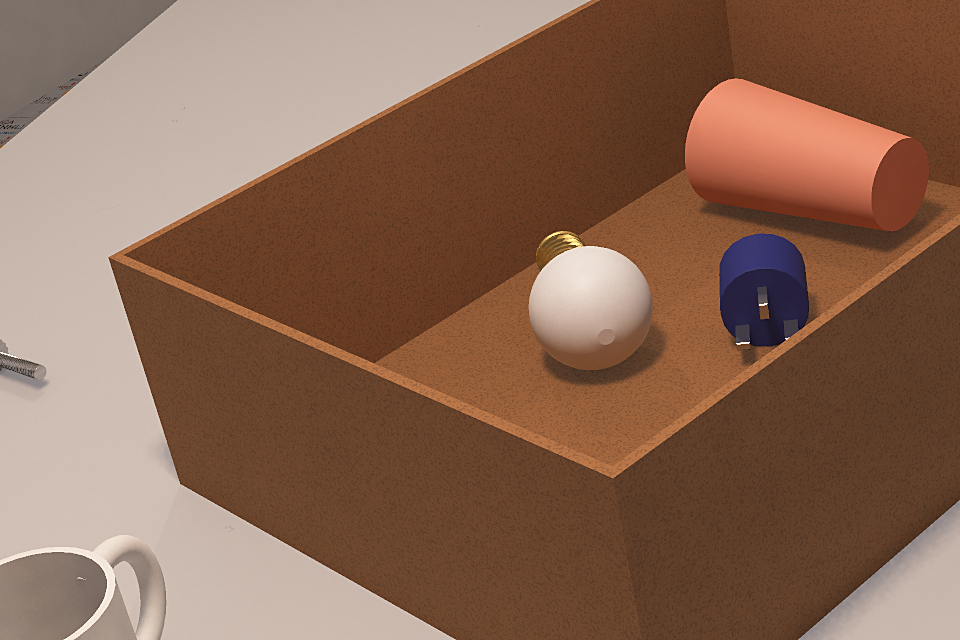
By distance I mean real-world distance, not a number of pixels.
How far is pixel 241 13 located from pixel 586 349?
0.648 m

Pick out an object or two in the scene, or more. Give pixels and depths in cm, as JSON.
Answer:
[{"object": "cup", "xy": [802, 159], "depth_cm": 92.7}, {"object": "bulb", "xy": [588, 303], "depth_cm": 85.0}]

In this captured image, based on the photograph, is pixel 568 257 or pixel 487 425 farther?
pixel 568 257

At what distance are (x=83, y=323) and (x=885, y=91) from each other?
1.456ft

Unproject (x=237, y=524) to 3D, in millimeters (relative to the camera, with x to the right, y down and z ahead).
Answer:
(-107, 90, 834)

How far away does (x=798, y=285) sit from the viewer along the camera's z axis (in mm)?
857

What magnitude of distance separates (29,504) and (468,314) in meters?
0.233

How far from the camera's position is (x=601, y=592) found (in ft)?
2.107

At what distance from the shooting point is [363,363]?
0.695 m

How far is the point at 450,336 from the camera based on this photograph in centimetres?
93.7

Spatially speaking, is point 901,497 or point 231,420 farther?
point 231,420

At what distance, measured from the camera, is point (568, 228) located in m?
0.997

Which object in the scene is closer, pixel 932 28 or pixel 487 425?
pixel 487 425

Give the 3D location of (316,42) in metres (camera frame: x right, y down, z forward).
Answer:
(-0.115, -0.195, 1.332)

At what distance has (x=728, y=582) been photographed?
66.3cm

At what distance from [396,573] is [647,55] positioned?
370 mm

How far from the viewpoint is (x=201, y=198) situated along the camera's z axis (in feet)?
3.739

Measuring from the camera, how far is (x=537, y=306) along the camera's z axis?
864mm
